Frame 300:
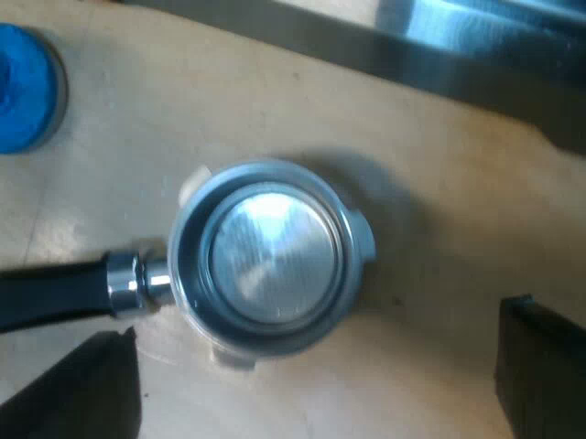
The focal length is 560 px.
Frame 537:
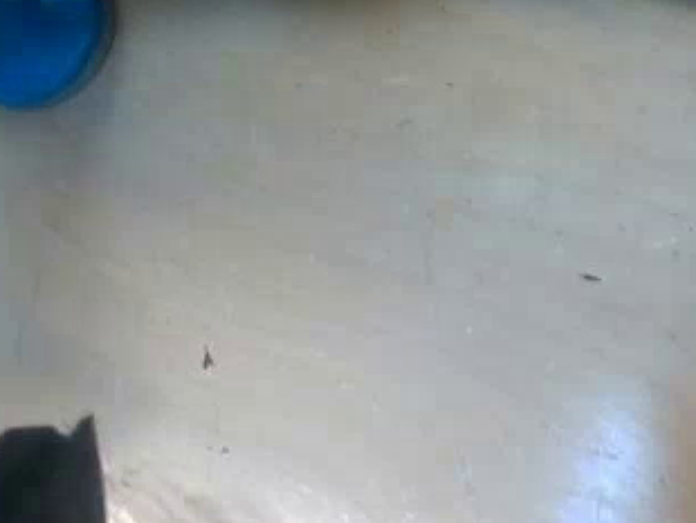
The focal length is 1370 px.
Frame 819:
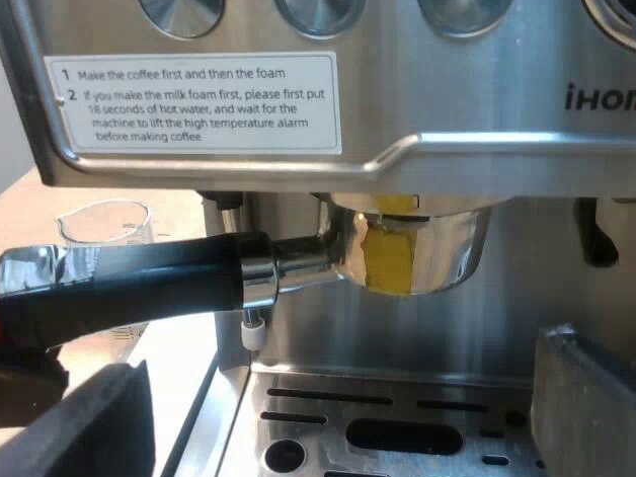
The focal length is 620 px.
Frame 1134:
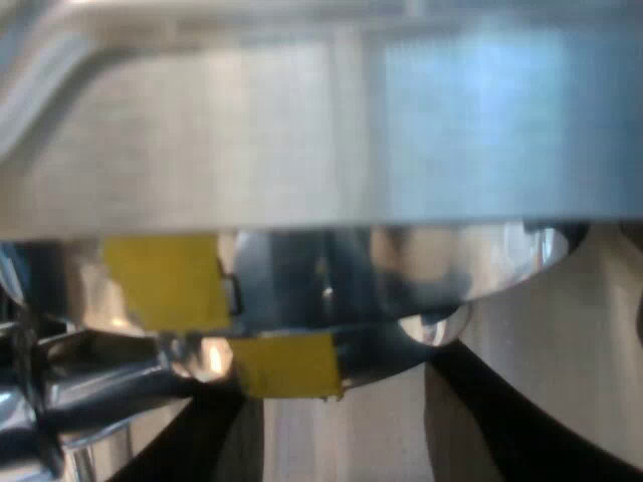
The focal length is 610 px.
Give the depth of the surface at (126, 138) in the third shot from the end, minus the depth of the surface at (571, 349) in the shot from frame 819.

282 mm.

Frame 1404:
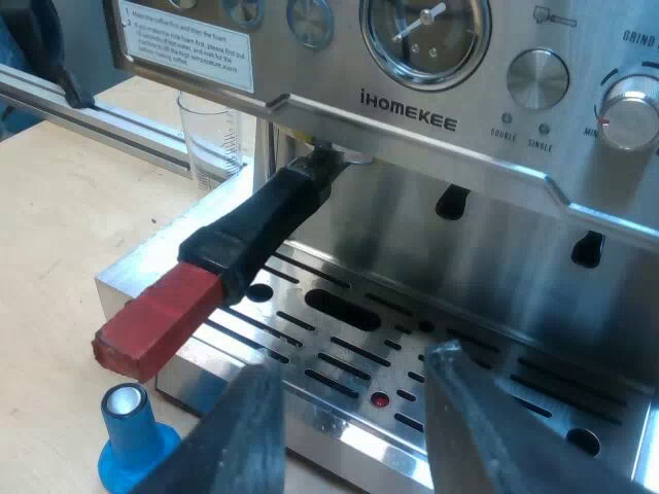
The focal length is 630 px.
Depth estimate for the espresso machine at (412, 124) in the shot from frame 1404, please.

About 236 mm.

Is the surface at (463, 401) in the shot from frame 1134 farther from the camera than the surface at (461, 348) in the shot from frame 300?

No.

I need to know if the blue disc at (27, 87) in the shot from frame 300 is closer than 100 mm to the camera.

No.

